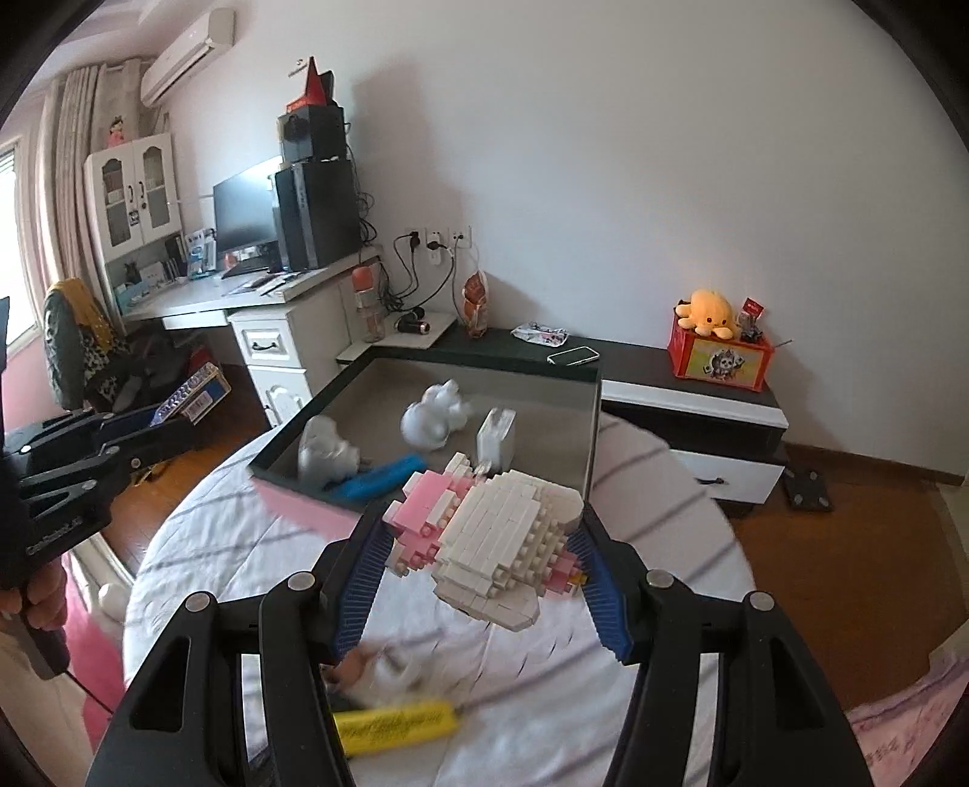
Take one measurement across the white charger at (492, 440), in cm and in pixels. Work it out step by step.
Actual span ≈ 3.2 cm
Endpoints: (476, 440), (514, 442)
Span in pixels = sqrt((514 - 476)^2 + (442 - 440)^2) = 38 px
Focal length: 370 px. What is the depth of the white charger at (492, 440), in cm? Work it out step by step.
Distance = focal length * actual span / span in pixels = 370 * 3.2 / 38 = 31.2 cm
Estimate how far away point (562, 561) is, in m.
0.098
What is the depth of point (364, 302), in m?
1.147
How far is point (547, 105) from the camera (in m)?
0.861
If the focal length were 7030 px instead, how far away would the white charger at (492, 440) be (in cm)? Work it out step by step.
Distance = focal length * actual span / span in pixels = 7030 * 3.2 / 38 = 592.0 cm
